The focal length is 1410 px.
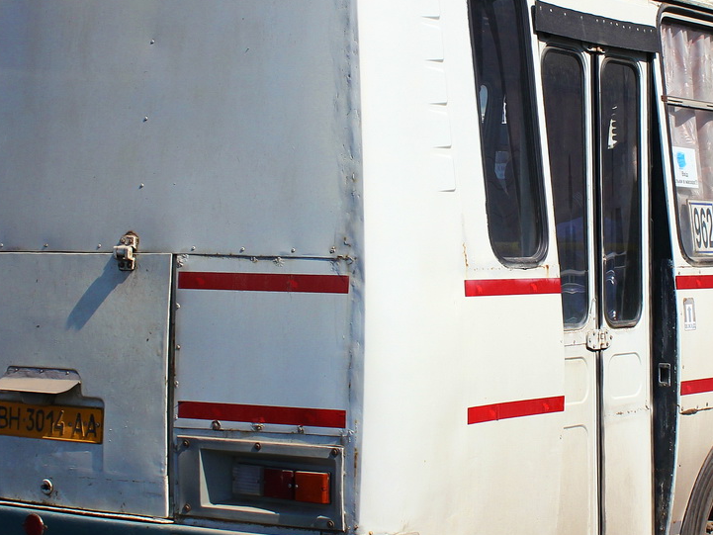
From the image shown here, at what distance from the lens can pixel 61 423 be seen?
493 centimetres

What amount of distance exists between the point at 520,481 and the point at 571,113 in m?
1.45

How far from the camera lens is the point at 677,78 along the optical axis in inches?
239

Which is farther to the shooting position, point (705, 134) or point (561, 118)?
point (705, 134)

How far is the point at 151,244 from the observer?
15.7ft

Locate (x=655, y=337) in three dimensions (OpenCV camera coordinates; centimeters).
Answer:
(122, 29, 571)

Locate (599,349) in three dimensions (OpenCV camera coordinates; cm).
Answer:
(93, 31, 537)

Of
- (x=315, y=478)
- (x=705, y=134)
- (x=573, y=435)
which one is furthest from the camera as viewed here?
(x=705, y=134)

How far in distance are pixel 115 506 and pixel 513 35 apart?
7.04 feet

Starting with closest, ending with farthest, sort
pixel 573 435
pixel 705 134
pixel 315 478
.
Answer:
pixel 315 478, pixel 573 435, pixel 705 134

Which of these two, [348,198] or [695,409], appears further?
[695,409]

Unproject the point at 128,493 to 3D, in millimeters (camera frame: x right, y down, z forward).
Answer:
(-757, 752, 4763)

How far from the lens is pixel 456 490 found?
4.53 metres

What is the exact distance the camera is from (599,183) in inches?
215

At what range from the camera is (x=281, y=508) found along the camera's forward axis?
4435 millimetres

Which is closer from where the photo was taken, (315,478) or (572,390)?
(315,478)

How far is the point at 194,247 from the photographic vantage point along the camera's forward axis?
4.69 m

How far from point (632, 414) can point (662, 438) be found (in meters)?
0.22

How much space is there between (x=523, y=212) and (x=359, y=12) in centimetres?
98

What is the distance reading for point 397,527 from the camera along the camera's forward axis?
436 cm

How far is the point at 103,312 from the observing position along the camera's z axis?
16.0ft

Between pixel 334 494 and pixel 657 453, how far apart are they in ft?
6.10

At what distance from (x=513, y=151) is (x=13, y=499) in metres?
2.14
